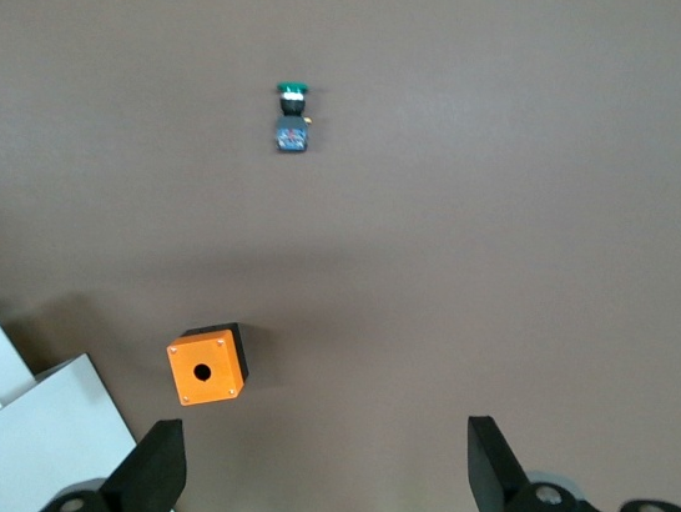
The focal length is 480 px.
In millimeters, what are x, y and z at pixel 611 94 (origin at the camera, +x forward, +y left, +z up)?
(566, -329, 196)

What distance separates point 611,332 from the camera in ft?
2.028

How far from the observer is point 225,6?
0.577 metres

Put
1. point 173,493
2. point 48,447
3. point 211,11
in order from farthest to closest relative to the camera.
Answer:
1. point 211,11
2. point 48,447
3. point 173,493

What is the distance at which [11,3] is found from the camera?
0.592 m

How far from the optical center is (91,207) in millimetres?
631

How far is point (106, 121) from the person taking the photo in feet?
2.003

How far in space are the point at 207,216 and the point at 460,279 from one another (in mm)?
335

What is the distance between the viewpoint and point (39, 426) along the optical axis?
0.534 m

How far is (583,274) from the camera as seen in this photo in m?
0.607

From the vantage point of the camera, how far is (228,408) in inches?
26.37

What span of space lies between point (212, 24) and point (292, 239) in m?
0.277

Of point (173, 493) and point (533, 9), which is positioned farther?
point (533, 9)

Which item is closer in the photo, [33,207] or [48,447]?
[48,447]

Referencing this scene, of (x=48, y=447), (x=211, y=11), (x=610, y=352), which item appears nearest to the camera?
(x=48, y=447)

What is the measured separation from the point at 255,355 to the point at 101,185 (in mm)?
295

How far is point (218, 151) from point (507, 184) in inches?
14.27

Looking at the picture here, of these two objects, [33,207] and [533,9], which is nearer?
[533,9]

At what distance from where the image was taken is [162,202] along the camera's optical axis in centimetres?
62.5

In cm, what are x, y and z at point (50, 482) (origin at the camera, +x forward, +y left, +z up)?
(51.9, 30.5, -23.9)

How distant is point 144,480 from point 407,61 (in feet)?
1.813

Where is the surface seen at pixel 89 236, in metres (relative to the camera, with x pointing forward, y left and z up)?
(0.638, 0.327, 0.025)

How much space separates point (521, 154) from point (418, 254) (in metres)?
0.178
